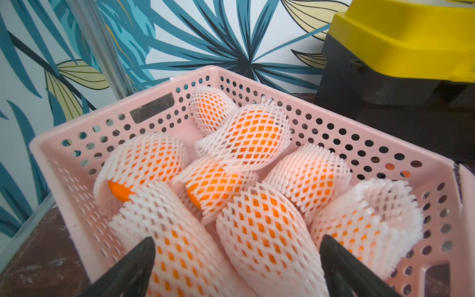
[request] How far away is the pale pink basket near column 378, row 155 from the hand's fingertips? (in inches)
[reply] about 7.6 inches
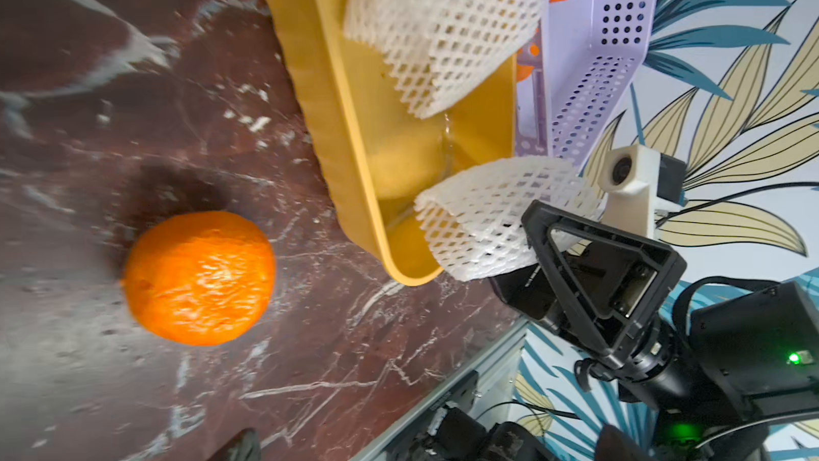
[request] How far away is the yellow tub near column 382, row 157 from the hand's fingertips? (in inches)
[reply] about 8.3 inches
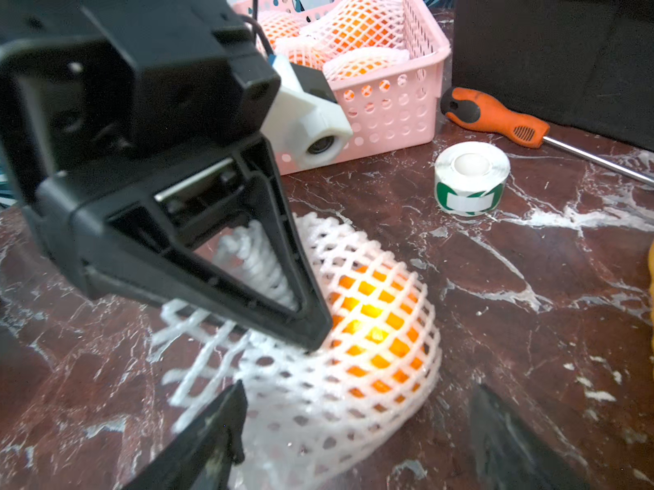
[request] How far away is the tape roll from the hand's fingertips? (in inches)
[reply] about 7.4 inches
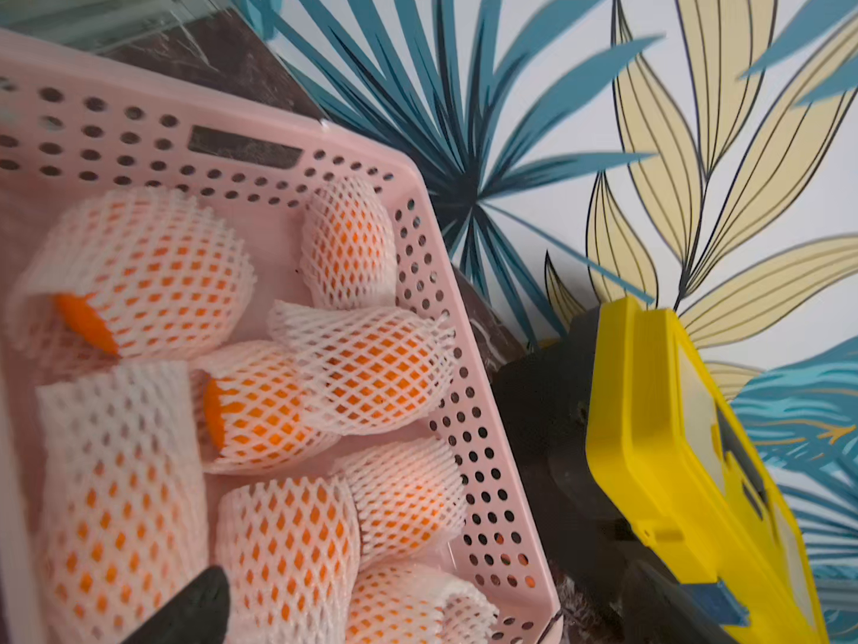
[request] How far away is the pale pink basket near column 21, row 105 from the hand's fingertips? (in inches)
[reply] about 9.3 inches
